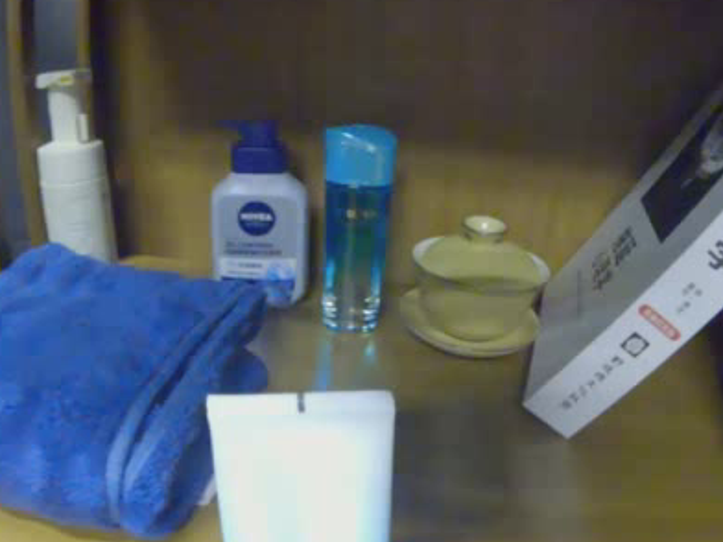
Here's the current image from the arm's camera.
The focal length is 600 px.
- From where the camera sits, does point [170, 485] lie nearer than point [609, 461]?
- Yes
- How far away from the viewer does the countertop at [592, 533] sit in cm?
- 21.8 centimetres
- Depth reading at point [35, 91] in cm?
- 32.7 centimetres
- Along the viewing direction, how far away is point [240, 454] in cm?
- 11.3 centimetres
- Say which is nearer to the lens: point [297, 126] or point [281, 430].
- Point [281, 430]
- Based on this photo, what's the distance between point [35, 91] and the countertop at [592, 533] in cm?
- 41.1 centimetres
